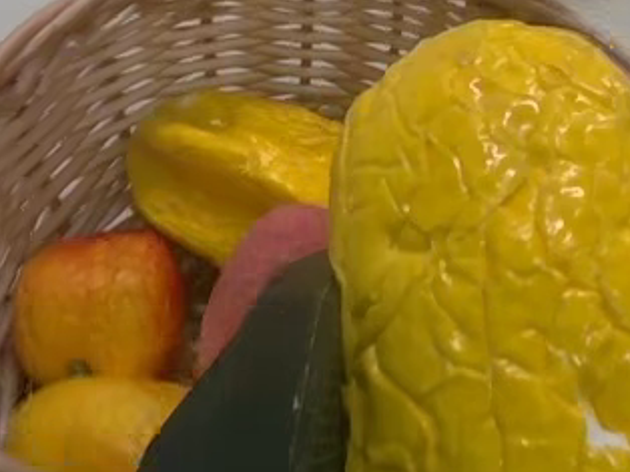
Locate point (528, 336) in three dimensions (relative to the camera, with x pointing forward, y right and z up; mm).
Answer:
(66, 18, -9)

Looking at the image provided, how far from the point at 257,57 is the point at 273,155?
1.80 inches

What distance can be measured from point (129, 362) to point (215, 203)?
0.065 meters

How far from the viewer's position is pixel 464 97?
0.260 ft

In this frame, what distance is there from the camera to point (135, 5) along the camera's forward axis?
27.1 centimetres

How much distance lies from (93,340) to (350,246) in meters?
0.184

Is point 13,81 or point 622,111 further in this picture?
point 13,81

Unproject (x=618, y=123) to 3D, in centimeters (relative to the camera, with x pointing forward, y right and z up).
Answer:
(7.9, 3.2, 1.2)

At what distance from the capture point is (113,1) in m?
0.264

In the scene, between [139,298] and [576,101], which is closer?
[576,101]

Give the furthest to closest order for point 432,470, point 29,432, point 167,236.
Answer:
point 167,236 → point 29,432 → point 432,470

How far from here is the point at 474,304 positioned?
6.9 cm

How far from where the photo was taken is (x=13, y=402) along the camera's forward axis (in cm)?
25.6

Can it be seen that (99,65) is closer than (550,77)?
No

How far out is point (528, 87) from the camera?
8.0 cm

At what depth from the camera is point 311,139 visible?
283 mm

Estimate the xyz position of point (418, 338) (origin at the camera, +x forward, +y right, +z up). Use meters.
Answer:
(0.070, 0.009, -0.009)

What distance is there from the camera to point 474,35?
0.087m

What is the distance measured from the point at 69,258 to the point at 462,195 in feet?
0.685

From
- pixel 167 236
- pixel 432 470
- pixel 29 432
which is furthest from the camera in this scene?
pixel 167 236

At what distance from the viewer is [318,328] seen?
0.072 m

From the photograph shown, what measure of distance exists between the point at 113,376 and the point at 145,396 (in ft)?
0.065

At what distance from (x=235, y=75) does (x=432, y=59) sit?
22.5 centimetres
